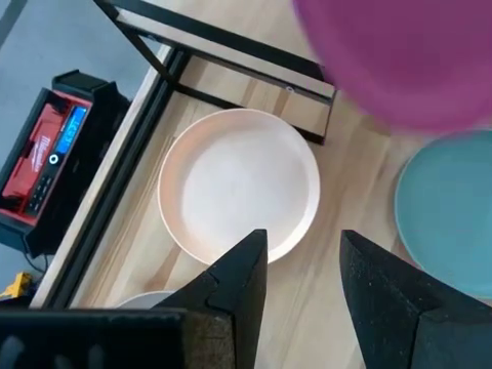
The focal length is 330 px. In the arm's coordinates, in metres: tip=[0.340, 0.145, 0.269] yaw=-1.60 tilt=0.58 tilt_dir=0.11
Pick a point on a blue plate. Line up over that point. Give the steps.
Blue plate: at (484, 214)
Going straight down, the gripper lands at: (309, 257)
Offset right in the picture: about 0.199 m
Offset up in the picture: about 0.048 m
Picture right, in the arm's axes = (cos(yaw), sin(yaw)) = (cos(-1.60), sin(-1.60)) = (-0.029, -1.000)
Picture up, in the arm's axes = (-sin(yaw), cos(yaw)) = (1.000, -0.029)
Move = offset right * picture right + offset up * picture up = 0.199 * (-0.029, -1.000) + 0.048 * (1.000, -0.029) = (0.042, -0.200) m
Target = tip + move = (0.340, 0.145) + (0.042, -0.200) = (0.382, -0.055) m
Distance to move = sqrt(0.042^2 + (-0.200)^2) = 0.204 m
Lined up before moving (within 0.02 m)? 0.204 >= 0.02, so no
